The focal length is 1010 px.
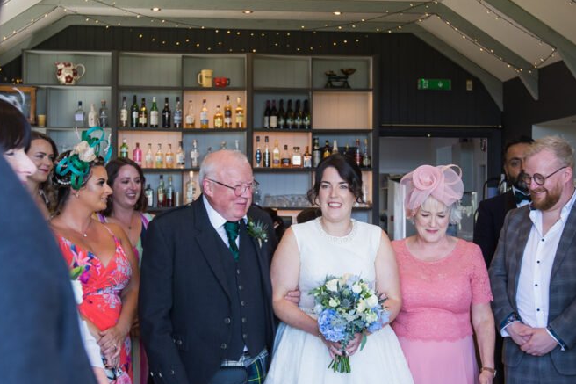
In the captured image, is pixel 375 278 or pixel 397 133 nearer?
pixel 375 278

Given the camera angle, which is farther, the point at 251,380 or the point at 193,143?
the point at 193,143

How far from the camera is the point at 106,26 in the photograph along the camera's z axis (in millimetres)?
12726

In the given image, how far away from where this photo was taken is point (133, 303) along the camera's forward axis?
14.8 ft

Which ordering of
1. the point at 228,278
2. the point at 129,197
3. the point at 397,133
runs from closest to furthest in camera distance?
1. the point at 228,278
2. the point at 129,197
3. the point at 397,133

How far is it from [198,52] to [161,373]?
29.6 ft

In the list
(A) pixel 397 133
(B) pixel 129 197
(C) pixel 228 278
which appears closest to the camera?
(C) pixel 228 278

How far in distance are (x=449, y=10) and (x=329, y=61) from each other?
61.7 inches

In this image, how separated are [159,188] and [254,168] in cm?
111

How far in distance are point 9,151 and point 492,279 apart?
2.55 m

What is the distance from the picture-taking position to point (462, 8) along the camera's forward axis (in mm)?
11756

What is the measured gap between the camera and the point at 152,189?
37.6 ft

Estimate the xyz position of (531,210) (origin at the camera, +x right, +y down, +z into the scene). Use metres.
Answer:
(1.07, 0.08, 4.40)

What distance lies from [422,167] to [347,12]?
26.0 feet

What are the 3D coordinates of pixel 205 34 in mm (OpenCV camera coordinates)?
(-1040, -1981, 12862)

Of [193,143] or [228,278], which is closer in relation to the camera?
[228,278]

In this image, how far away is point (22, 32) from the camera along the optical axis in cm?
1161

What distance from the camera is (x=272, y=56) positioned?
1188 cm

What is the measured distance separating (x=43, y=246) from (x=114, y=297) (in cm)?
355

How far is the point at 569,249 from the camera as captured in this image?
13.8 feet

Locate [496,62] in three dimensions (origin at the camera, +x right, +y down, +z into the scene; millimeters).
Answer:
(2700, -1671, 13018)

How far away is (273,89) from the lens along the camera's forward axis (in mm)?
11835

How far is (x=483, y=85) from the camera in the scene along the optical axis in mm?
13637
